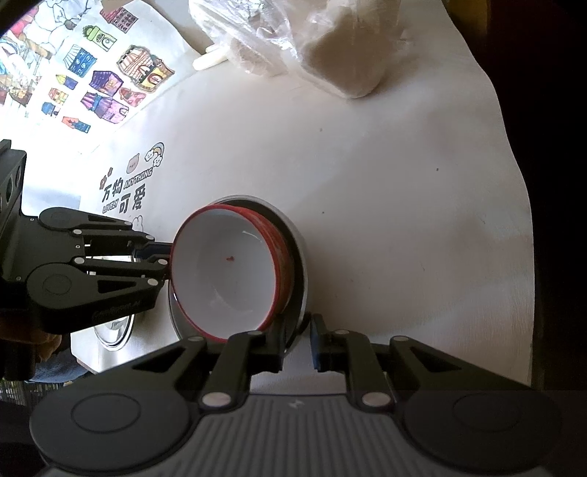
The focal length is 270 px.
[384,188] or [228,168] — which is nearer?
[384,188]

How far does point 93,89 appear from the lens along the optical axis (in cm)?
32.5

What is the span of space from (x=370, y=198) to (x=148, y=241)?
180 mm

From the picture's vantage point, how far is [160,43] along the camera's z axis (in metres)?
0.278

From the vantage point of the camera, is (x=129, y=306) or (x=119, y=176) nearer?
(x=129, y=306)

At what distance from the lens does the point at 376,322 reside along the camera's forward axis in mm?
181

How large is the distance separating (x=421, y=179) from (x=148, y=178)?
357 mm

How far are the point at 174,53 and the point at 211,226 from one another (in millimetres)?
355

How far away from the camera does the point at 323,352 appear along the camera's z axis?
9.7 centimetres

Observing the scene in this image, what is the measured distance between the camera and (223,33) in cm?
20.8

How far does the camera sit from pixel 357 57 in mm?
169

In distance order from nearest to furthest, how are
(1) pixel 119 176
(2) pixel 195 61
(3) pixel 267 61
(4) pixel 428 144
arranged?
1. (4) pixel 428 144
2. (3) pixel 267 61
3. (2) pixel 195 61
4. (1) pixel 119 176

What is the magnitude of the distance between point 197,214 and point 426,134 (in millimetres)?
180

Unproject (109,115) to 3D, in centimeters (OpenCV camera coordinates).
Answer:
(-39.1, -29.3, 40.9)

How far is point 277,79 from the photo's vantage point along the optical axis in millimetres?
264

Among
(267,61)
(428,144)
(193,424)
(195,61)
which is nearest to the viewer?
(193,424)

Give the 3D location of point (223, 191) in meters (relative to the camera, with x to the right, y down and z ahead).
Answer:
(-0.075, -0.066, 0.267)

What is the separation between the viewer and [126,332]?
0.906 feet

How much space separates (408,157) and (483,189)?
6.3 centimetres

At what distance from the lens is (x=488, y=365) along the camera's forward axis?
0.139 meters

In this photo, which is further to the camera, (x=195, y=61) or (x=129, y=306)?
(x=195, y=61)

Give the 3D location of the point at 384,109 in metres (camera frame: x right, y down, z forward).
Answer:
(0.076, -0.126, 0.201)

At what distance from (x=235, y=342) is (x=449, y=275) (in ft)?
0.481
